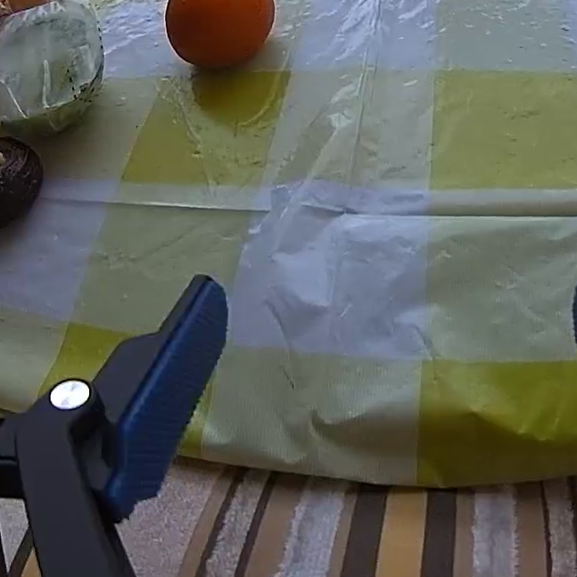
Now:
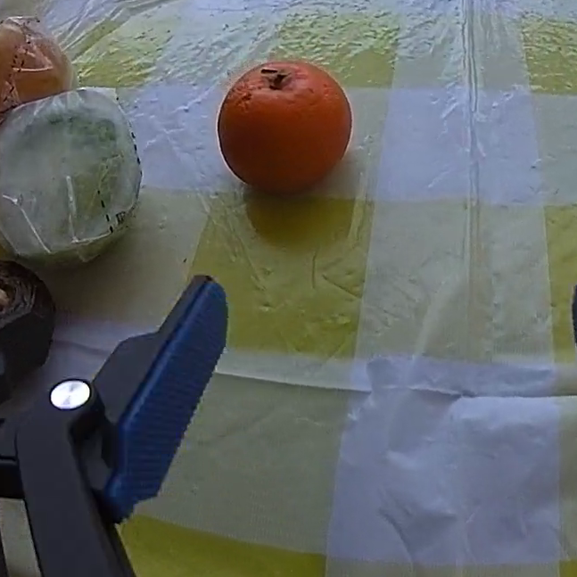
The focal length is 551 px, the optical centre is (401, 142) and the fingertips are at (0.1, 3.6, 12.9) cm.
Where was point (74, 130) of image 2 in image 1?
[53, 28]
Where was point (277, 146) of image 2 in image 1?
[211, 28]
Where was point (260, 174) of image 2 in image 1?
[199, 53]
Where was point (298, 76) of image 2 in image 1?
out of view
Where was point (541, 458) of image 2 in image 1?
[410, 265]
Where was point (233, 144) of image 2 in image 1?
[176, 30]
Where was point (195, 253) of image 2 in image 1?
[145, 121]
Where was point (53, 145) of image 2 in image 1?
[36, 40]
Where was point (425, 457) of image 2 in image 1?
[307, 258]
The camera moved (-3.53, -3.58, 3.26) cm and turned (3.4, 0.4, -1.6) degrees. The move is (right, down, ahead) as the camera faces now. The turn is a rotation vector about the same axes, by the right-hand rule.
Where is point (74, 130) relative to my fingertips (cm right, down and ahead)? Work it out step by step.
Match in image 1: (53, 28)
Lens distortion: too large to triangulate
Depth by eye ≈ 16.1 cm
Right of the camera ≈ -11.0 cm
Down from the camera ≈ -0.4 cm
Offset = (right, down, depth) - fingertips = (-11.0, -0.4, 16.1) - (0.1, 3.6, 12.9) = (-11.1, -4.0, 3.2) cm
Would closing now pinch that exact spot? no
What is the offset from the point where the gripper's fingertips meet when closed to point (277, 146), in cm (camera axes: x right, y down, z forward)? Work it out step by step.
Match in image 1: (211, 28)
Lens distortion: too large to triangulate
Depth by eye ≈ 16.7 cm
Right of the camera = (x - centre x) · depth / focal length = (277 - 401) · 16.7 / 551 = -3.8 cm
Down from the camera = (y - centre y) · depth / focal length = (146 - 142) · 16.7 / 551 = 0.1 cm
Offset = (right, down, depth) - fingertips = (-3.8, 0.1, 16.7) - (0.1, 3.6, 12.9) = (-3.9, -3.5, 3.8) cm
Would closing now pinch that exact spot? no
